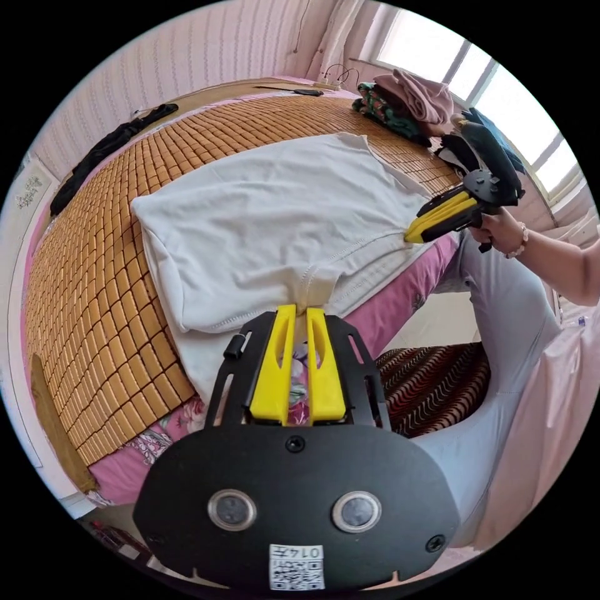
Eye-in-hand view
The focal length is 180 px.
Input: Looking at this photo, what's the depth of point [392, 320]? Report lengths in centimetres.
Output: ~23.0 centimetres.
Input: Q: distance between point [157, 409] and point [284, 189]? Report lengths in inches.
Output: ~14.1 inches.
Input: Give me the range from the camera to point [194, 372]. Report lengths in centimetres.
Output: ~15.9 centimetres.
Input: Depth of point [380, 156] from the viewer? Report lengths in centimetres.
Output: ~33.9 centimetres.
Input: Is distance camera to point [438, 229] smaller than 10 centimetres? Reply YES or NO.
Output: NO.
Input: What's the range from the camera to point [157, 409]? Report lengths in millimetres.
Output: ~148 millimetres.
